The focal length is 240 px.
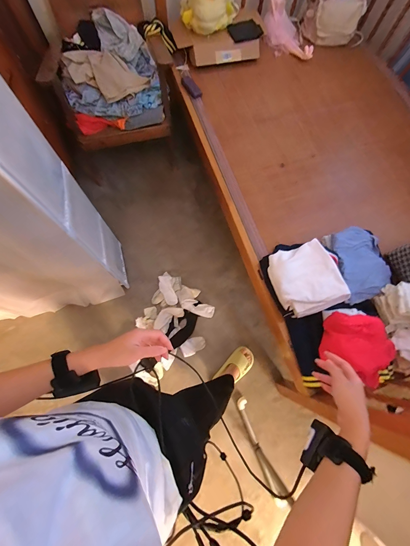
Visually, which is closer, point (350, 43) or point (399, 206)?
point (399, 206)

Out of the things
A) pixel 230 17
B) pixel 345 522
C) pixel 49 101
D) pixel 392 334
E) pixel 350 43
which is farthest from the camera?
pixel 350 43

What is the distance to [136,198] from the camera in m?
1.498

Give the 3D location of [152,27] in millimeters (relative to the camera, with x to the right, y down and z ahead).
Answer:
(-268, -1249, 1237)

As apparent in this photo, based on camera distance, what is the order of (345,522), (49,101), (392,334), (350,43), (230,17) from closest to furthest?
(345,522) < (392,334) < (49,101) < (230,17) < (350,43)

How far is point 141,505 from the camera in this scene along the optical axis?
22.6 cm

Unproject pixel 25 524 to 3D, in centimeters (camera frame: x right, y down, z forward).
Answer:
(-11.6, 16.3, 15.8)

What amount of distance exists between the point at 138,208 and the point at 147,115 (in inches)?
19.22

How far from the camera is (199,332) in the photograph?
1284 millimetres

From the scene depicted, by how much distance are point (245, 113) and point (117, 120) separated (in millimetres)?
651

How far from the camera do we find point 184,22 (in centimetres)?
124.1

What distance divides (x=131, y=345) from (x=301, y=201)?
950 mm

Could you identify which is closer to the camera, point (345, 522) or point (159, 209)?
point (345, 522)

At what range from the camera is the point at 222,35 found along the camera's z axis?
4.246 ft

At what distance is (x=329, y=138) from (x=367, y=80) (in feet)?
1.688

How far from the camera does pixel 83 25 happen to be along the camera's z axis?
1.145 meters

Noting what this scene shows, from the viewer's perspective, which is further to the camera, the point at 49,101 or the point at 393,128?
the point at 393,128

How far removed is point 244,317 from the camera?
1280 millimetres

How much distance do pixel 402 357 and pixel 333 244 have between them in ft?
1.436

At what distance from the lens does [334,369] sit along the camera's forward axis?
0.442m

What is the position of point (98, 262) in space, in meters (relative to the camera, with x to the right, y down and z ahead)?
(-0.412, -0.042, 0.947)

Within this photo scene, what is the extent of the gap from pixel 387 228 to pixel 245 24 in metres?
1.291

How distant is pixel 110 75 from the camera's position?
114.5 centimetres
